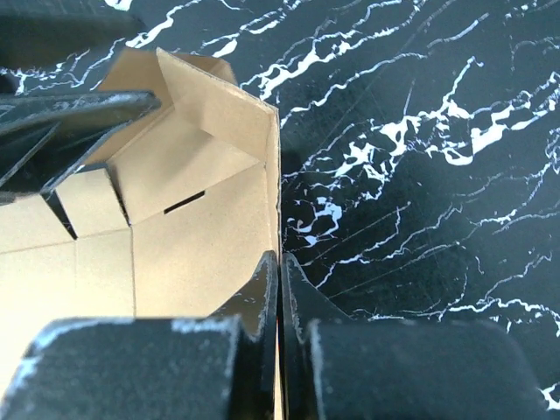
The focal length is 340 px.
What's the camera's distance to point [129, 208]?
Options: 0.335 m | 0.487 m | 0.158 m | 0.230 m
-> 0.230 m
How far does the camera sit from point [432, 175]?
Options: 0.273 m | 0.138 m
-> 0.273 m
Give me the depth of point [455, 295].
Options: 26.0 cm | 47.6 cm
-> 26.0 cm
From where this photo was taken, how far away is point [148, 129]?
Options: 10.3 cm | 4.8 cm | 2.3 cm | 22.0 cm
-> 22.0 cm
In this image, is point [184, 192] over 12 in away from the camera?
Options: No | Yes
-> No
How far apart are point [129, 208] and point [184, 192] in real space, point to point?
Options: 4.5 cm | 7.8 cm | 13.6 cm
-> 4.5 cm
